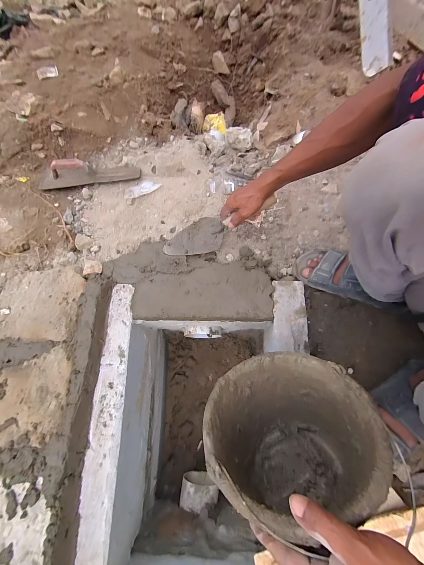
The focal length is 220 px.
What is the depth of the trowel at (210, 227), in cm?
56.8
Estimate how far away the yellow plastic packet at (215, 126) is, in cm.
93.0
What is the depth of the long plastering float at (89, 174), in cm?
67.3
